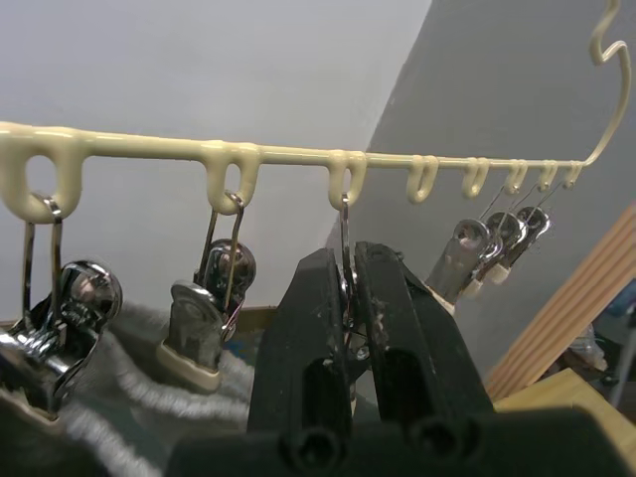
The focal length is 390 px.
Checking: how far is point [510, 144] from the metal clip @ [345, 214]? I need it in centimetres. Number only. 67.3
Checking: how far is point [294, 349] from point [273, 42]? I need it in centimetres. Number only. 77.3
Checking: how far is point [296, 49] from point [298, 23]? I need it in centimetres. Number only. 4.6
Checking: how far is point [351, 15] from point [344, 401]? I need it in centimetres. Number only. 84.4
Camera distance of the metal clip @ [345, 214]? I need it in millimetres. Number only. 126
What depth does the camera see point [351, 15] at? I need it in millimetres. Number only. 768
